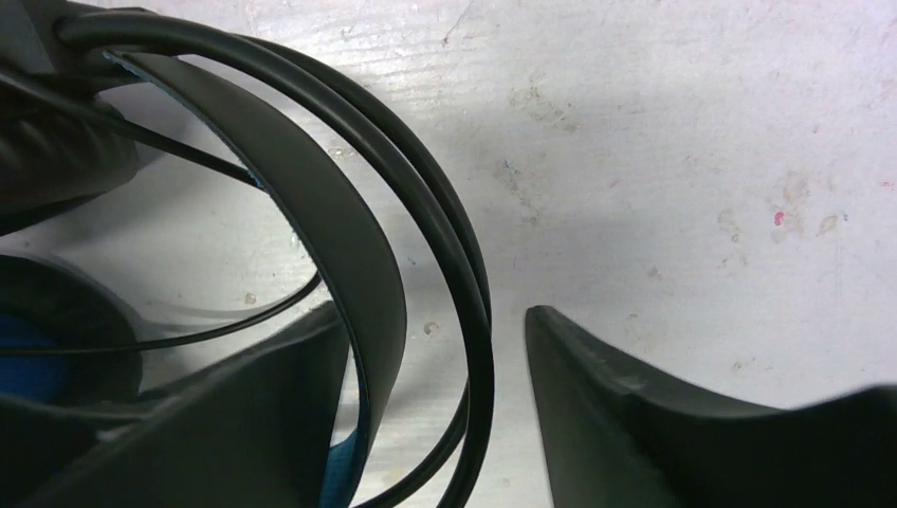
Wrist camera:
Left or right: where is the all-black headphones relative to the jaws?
Left
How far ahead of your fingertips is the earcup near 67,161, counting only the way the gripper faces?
3.3 centimetres
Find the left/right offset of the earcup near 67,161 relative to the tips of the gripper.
Left 11.7 centimetres
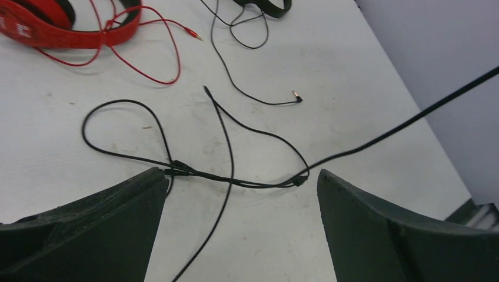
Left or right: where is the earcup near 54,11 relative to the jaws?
Left
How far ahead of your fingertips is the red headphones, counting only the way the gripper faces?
21.0 centimetres
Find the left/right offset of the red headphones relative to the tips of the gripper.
Left 24.1 centimetres
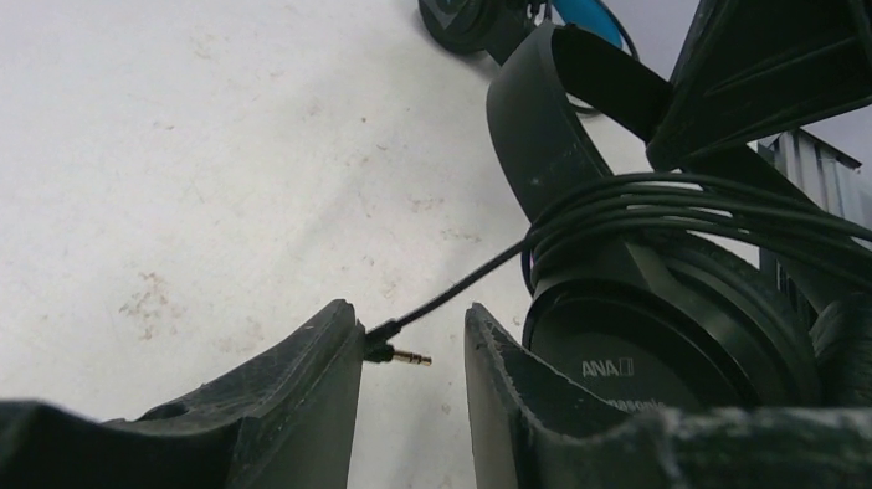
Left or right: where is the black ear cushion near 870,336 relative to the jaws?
Right
